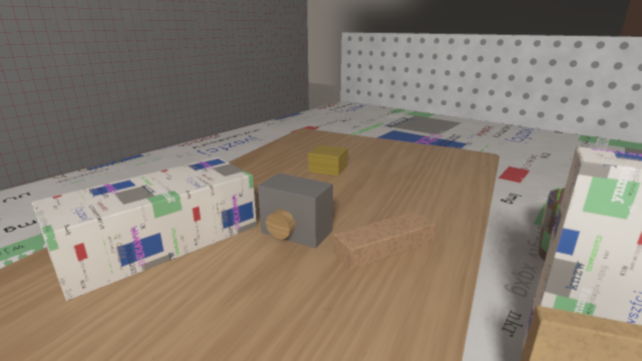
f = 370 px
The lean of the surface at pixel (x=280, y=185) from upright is 89°.
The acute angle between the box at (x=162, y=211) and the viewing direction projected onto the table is 48°.
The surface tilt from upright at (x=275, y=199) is 0°.
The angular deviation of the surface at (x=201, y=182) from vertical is 90°.
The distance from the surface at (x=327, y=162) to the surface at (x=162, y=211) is 25cm.
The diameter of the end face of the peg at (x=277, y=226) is 3cm.
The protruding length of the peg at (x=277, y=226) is 1cm.
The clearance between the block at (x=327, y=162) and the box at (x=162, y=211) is 14cm.
